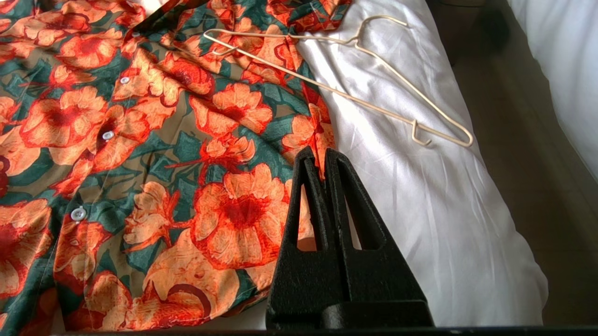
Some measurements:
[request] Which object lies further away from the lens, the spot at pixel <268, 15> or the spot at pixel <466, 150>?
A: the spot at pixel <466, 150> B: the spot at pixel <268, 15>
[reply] B
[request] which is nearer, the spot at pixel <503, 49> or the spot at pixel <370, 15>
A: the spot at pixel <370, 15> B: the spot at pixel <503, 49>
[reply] A
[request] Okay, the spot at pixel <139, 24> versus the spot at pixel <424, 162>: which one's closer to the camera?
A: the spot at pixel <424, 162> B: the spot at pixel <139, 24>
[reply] A
